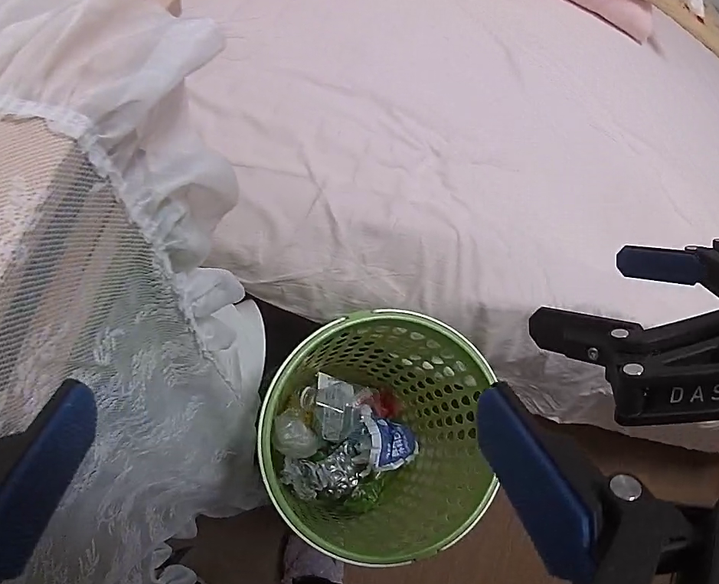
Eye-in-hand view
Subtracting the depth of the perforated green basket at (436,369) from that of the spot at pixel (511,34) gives 22.1 centimeters.
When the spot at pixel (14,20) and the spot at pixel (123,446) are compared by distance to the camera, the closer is the spot at pixel (14,20).
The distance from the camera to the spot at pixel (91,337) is 21.9 centimeters.
